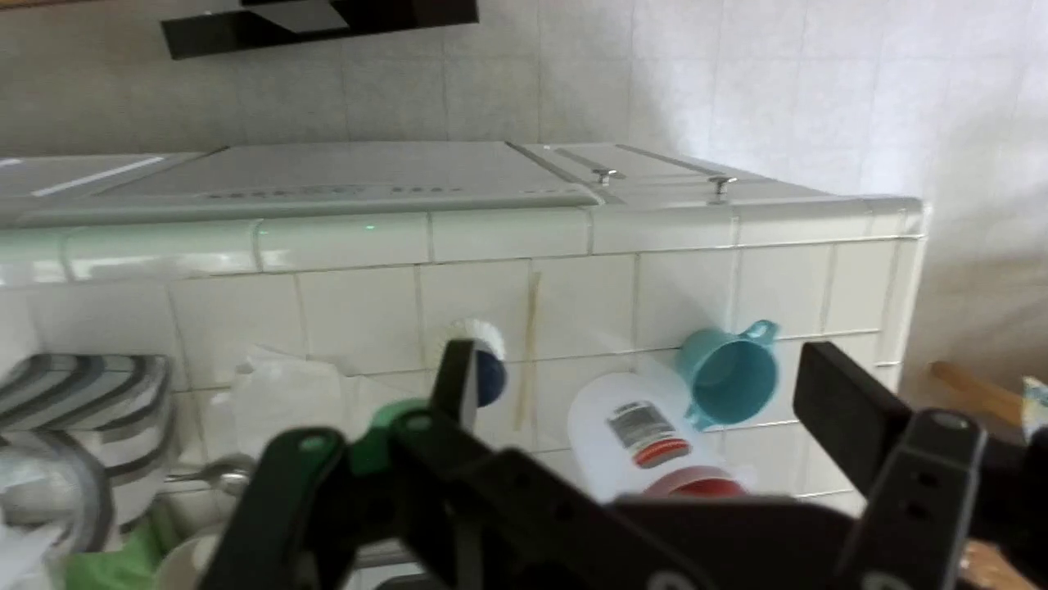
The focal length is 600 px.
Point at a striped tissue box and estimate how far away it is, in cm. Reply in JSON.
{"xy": [85, 402], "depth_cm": 47.5}
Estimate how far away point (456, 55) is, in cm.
141.2
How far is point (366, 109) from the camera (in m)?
1.418
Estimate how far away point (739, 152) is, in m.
1.612
